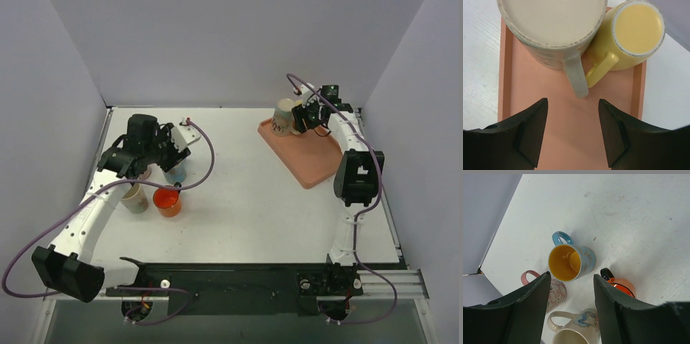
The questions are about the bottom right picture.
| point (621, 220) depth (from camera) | 36 centimetres. |
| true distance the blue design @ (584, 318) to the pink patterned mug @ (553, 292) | 11 centimetres. |
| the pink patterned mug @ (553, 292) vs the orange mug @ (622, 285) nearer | The orange mug. |
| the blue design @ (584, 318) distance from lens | 33 centimetres. |
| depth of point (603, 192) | 38 centimetres. |
